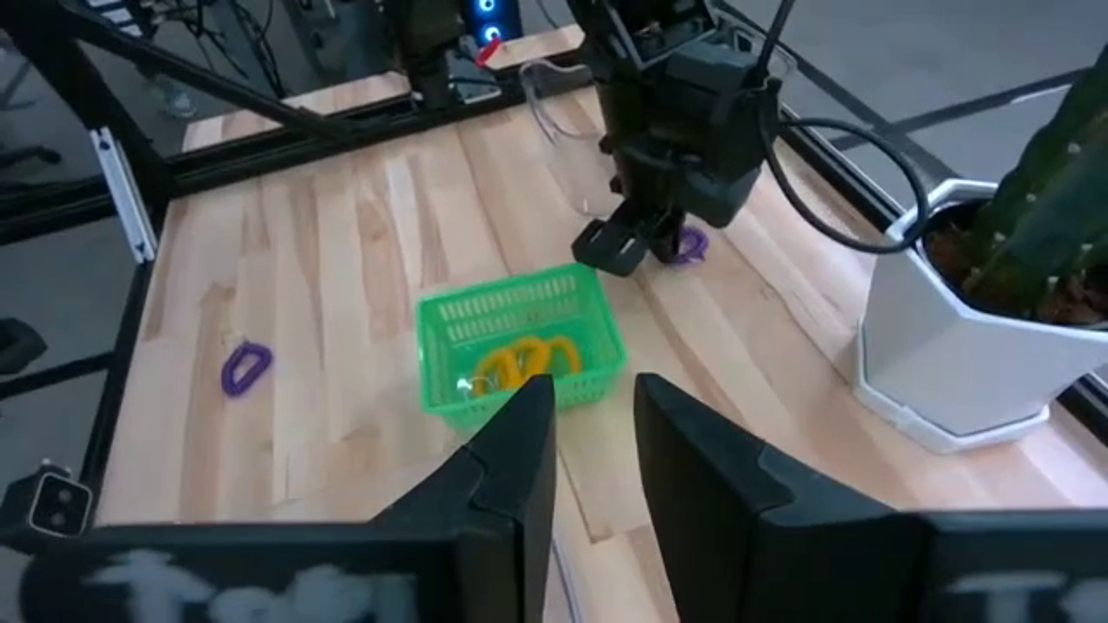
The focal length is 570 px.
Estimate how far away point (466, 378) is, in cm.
48.6
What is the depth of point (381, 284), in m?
0.57
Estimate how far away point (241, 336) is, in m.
0.54
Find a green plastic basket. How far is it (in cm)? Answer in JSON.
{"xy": [547, 303], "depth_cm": 49.8}
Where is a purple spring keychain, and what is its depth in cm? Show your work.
Location: (236, 386)
Endpoints: (224, 390), (261, 347)
Span in pixels = sqrt((261 - 224)^2 + (390 - 347)^2) = 57 px
Actual span: about 4.9 cm
Distance from the camera = focal length * actual span / span in pixels = 570 * 4.9 / 57 = 49.0 cm
